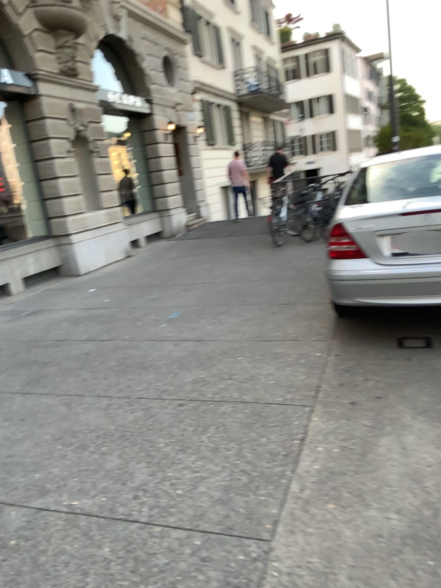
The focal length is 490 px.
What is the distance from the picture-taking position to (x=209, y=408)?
308 cm

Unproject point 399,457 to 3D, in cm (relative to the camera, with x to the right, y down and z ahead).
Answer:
(87, 80, 237)

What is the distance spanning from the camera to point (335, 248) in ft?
12.3

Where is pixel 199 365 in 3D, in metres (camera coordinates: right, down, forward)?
(-0.17, 0.57, 3.82)

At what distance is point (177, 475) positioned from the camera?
2422mm

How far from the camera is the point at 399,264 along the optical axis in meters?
3.45

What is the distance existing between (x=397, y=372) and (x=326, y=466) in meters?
1.22

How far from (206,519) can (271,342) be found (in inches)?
85.8

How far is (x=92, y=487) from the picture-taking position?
2422 mm

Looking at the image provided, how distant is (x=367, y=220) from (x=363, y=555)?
2.32 m

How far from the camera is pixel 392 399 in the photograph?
9.62ft

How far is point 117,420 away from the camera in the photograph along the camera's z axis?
3070 mm

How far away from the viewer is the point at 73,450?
278 cm

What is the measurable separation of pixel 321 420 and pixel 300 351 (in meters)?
1.12

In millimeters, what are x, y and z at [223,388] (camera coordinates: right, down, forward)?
(10, 659, 3355)

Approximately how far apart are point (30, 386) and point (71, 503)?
1.71 meters

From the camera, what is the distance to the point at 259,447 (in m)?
2.57

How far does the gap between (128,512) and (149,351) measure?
2.12 meters
